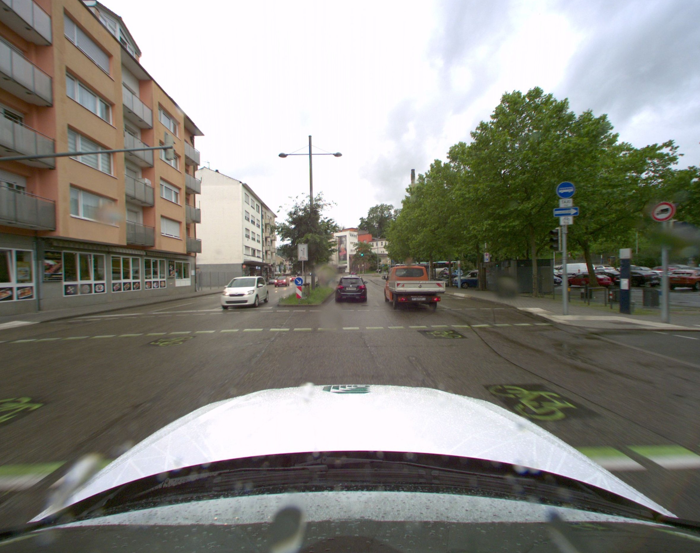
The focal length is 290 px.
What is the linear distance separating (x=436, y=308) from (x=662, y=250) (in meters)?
81.2

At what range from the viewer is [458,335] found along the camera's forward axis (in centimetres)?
726

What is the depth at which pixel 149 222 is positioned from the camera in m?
21.0

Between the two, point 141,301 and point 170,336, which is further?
point 141,301

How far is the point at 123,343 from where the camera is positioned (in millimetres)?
6750

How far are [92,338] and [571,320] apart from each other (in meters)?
14.1

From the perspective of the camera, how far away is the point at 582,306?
13.6m

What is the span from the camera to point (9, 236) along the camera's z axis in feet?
39.9

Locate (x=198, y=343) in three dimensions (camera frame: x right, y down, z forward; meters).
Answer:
(-3.53, 1.54, 6.60)

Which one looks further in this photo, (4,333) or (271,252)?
(271,252)

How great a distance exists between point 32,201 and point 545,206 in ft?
88.8

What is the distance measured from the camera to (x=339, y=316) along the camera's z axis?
34.0 feet

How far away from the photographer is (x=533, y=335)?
7268mm

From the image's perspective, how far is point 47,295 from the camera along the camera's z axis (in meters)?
13.8

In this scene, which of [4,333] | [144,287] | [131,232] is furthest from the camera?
[144,287]

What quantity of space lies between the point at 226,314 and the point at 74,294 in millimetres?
10973

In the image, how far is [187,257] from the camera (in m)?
27.4

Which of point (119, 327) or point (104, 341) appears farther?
point (119, 327)

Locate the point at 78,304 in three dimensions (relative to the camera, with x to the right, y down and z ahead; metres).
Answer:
(-15.10, 1.52, 15.56)

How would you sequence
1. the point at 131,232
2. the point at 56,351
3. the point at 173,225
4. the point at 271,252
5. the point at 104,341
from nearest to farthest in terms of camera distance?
the point at 56,351 < the point at 104,341 < the point at 131,232 < the point at 173,225 < the point at 271,252

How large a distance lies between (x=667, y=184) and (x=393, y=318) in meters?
22.8

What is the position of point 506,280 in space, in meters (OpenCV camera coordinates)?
(13.01, 0.35, 24.36)

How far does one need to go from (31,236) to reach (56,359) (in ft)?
40.9
